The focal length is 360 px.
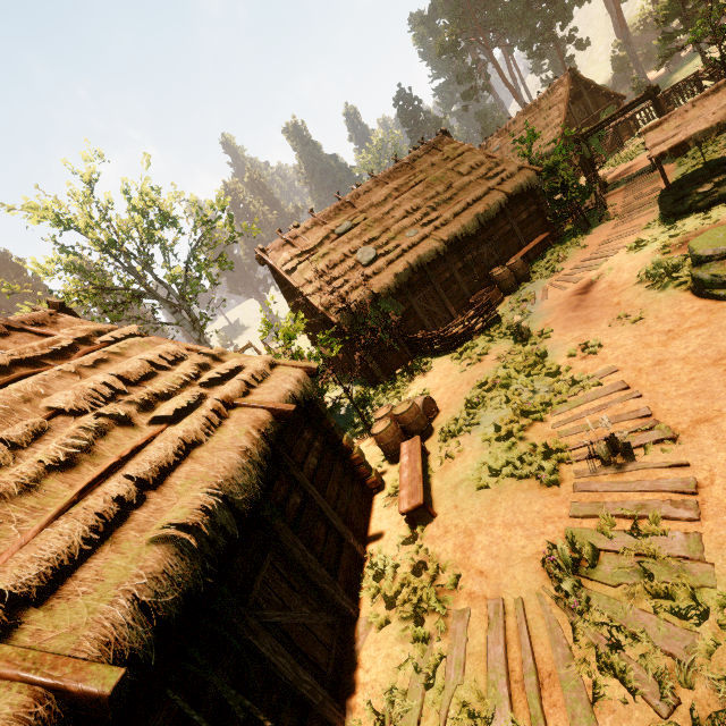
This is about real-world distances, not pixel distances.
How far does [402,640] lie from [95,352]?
23.6 feet

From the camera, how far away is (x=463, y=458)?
7.68 metres

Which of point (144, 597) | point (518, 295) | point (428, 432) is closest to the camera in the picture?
point (144, 597)

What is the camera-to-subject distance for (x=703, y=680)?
10.6ft

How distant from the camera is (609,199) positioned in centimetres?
1894

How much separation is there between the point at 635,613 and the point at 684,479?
1.96 meters

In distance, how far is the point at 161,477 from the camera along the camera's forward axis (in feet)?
14.9

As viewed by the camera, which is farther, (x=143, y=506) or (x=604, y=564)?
(x=604, y=564)

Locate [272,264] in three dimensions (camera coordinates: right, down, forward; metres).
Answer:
(-4.24, -4.61, 17.06)

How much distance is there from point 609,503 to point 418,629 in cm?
321

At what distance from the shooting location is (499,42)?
223 feet

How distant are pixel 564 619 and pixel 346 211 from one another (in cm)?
1787

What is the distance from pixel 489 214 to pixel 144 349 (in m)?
15.2

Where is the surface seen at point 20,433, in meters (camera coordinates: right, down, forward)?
(-4.33, 0.90, 4.60)

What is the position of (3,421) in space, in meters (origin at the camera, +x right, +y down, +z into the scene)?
(-4.78, 0.78, 4.83)

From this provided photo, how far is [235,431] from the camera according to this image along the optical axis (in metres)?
5.60

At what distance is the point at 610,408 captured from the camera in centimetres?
666

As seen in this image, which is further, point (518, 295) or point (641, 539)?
point (518, 295)

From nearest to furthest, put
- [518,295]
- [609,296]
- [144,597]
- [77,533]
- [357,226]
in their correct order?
1. [144,597]
2. [77,533]
3. [609,296]
4. [518,295]
5. [357,226]

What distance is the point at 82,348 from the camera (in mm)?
7258

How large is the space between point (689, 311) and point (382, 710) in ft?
29.7

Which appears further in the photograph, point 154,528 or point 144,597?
point 154,528

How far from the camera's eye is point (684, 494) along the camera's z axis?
4.69m
